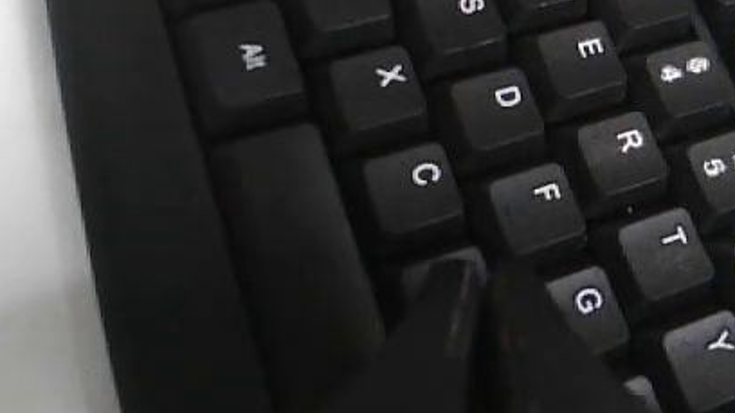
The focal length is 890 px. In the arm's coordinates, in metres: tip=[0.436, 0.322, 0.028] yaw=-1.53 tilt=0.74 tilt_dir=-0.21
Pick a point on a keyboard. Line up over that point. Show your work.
Keyboard: pixel (402, 6)
Where the gripper would land: (449, 383)
Error right in the image ≈ -0.009 m
Error up in the image ≈ 0.066 m
Image right, in the arm's axes = (cos(yaw), sin(yaw)) = (cos(-1.53), sin(-1.53)) = (0.041, -0.999)
Image up, in the arm's axes = (-sin(yaw), cos(yaw)) = (0.999, 0.041)
Move = error right × image right + error up × image up = -0.009 × (0.041, -0.999) + 0.066 × (0.999, 0.041) = (0.066, 0.012) m
New position = tip + move = (0.436, 0.322) + (0.066, 0.012) = (0.502, 0.334) m
Length of the move = √(0.066² + 0.012²) = 0.067 m
Lined up before moving (within 0.02 m)? 0.067 ≥ 0.02, so no
